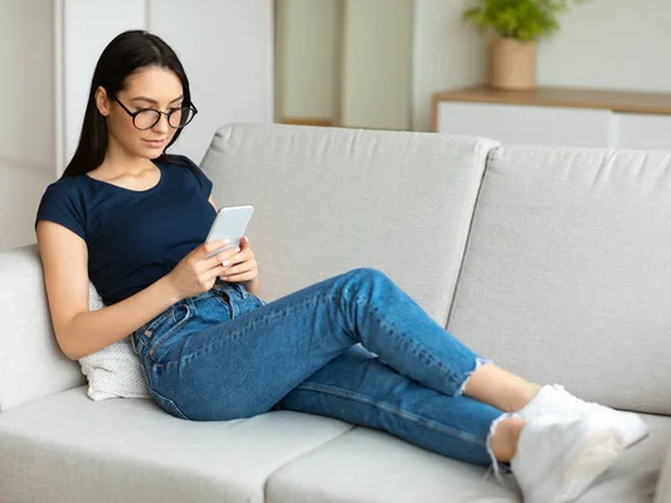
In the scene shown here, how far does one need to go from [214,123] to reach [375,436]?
2677 mm

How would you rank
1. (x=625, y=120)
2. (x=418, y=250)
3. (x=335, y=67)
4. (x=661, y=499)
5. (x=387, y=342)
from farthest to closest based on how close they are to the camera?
(x=335, y=67)
(x=625, y=120)
(x=418, y=250)
(x=387, y=342)
(x=661, y=499)

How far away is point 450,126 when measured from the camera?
430cm

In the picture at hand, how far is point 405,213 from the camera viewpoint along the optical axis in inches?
99.5

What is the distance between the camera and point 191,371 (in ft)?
7.05

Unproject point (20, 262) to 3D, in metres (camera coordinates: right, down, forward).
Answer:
(-0.62, 0.02, 2.34)

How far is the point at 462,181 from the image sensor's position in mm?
2526

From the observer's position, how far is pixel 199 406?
7.06ft

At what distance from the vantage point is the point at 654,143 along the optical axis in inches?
156

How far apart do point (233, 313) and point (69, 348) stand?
32cm

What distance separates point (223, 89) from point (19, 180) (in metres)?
0.89

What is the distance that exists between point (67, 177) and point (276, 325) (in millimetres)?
579

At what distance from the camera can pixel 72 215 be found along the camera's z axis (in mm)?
2302

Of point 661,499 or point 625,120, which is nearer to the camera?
point 661,499

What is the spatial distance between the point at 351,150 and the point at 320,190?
12 centimetres

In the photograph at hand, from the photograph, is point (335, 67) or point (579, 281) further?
point (335, 67)

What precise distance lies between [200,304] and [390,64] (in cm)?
268

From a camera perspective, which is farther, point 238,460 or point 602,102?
point 602,102

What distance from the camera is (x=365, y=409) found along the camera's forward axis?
2106 millimetres

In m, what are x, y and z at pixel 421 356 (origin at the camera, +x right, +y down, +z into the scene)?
(0.15, 0.18, 2.01)

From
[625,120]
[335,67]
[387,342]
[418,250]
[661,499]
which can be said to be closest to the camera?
[661,499]

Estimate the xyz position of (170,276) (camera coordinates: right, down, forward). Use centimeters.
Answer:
(-31, 5, 219)

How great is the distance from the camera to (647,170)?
237 cm
